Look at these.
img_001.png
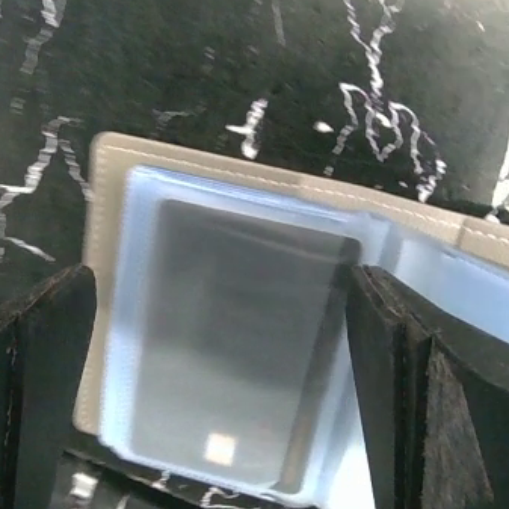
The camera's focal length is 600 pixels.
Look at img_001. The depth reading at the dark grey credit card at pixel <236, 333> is 6.6 in.
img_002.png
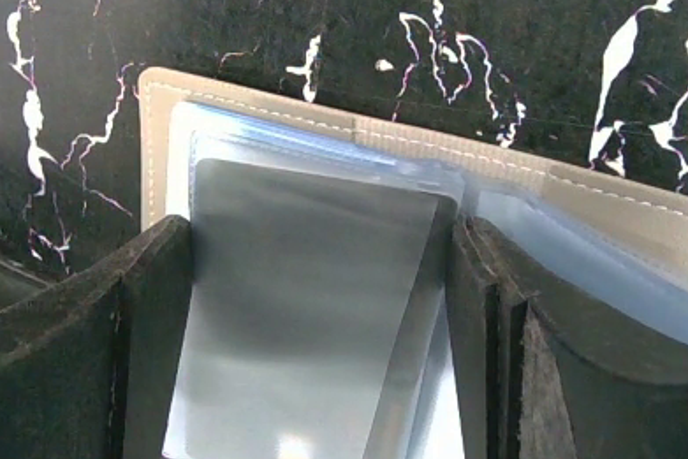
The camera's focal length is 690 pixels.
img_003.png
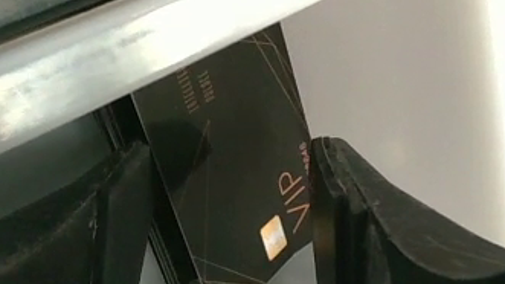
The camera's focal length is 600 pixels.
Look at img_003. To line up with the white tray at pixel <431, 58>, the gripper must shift right.
